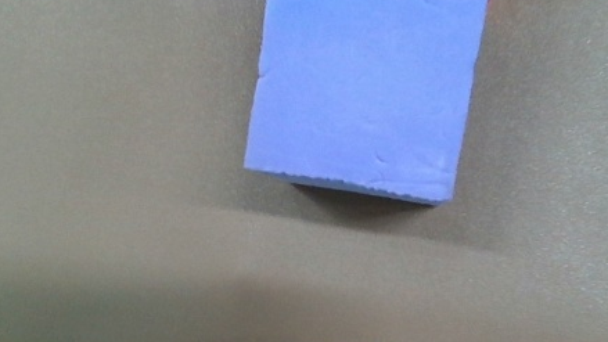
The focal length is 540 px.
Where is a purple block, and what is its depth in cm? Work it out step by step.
Pixel: (371, 36)
Opposite edges: (261, 58), (471, 85)
Span in the image = √((471 - 261)² + (85 - 58)²) = 212 px
Actual span ≈ 5.8 cm
Distance = focal length · actual span / span in the image = 540 · 5.8 / 212 = 14.8 cm
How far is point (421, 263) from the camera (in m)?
0.202
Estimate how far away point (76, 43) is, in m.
0.210
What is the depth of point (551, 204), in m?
0.192
